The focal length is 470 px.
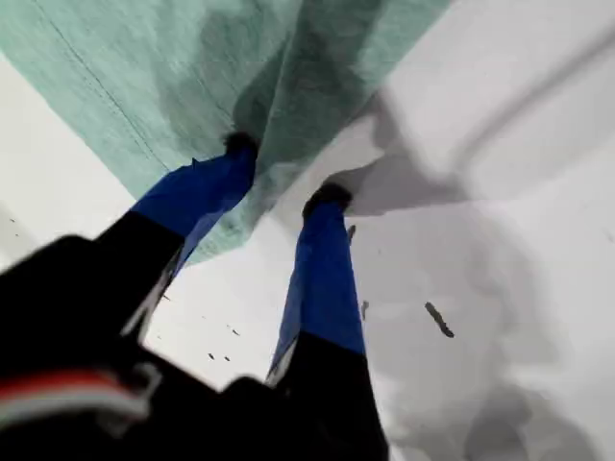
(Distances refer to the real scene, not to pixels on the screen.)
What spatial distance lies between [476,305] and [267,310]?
0.09 metres

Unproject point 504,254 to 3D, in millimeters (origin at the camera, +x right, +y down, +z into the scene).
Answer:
(59, 7, 141)

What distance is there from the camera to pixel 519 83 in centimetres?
11.2

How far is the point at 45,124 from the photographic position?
17.8cm

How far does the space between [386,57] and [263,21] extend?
35 mm

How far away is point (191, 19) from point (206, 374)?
0.595 feet

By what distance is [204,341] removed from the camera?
0.23m

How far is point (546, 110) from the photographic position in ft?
0.37

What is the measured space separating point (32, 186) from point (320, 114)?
142mm

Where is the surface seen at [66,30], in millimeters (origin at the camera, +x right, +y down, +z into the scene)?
(-74, -63, 149)

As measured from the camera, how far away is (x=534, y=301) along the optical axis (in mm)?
147

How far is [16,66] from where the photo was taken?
0.542 feet

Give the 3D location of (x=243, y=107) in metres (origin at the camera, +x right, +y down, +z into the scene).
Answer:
(-0.019, -0.038, 0.144)

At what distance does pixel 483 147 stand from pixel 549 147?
0.01 metres

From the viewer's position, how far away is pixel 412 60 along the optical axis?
4.58 inches

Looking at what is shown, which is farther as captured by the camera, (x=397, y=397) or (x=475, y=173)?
(x=397, y=397)

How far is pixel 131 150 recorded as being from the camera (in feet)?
0.56

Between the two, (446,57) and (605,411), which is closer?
(446,57)

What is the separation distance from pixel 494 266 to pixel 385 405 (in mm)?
99

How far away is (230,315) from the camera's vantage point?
0.21 metres
